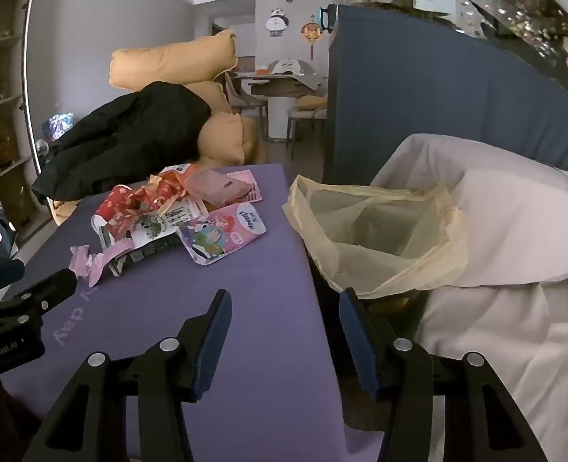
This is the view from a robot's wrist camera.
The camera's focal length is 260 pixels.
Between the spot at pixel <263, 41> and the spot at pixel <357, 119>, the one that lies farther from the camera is the spot at pixel <263, 41>.
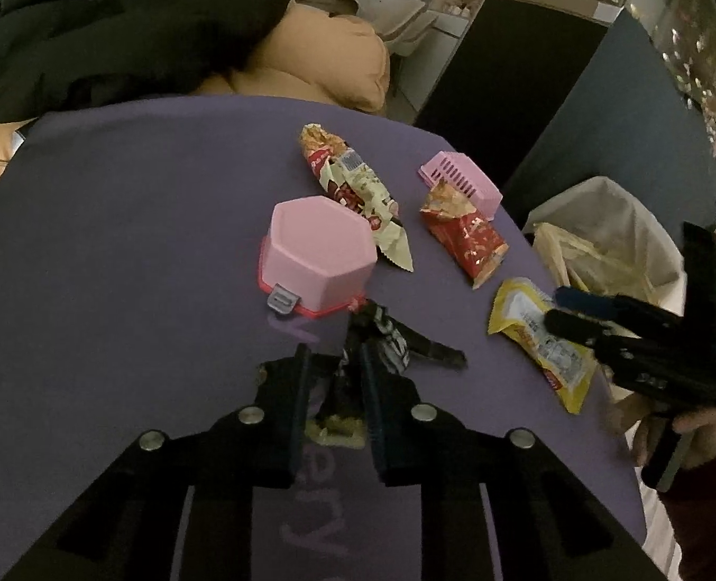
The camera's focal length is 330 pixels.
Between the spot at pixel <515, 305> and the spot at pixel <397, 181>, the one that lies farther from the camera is the spot at pixel <397, 181>.
